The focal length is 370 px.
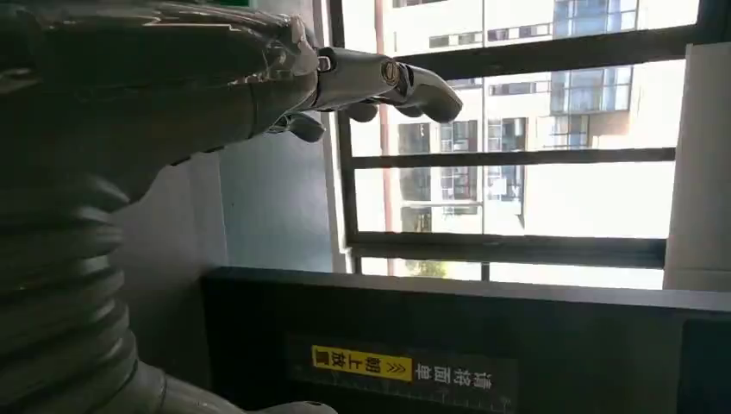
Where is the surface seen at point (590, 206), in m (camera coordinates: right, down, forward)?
(1.275, -0.010, 2.123)

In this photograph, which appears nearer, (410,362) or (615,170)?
(410,362)

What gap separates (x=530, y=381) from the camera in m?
0.271

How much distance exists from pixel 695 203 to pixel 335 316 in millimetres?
2090

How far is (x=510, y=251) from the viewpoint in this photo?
219.4cm

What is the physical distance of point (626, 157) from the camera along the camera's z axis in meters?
2.045

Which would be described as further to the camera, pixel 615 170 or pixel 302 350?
pixel 615 170

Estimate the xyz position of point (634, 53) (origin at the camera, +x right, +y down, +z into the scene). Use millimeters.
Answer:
(1402, -822, 1928)

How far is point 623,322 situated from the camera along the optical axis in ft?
0.813

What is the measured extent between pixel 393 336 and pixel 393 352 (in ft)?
0.044

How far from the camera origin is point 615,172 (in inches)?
81.49

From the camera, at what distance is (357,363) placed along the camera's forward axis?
0.312m

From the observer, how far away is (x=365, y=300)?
0.303 m

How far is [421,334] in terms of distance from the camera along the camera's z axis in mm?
292

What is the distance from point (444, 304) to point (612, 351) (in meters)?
0.117

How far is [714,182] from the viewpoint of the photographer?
5.518 ft

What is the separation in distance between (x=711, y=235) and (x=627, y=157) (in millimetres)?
561

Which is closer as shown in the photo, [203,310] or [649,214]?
[203,310]

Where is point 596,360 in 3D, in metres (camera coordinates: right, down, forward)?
(0.158, 0.107, 0.256)

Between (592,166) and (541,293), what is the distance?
2.190 meters

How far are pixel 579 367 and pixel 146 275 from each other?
33.2 centimetres
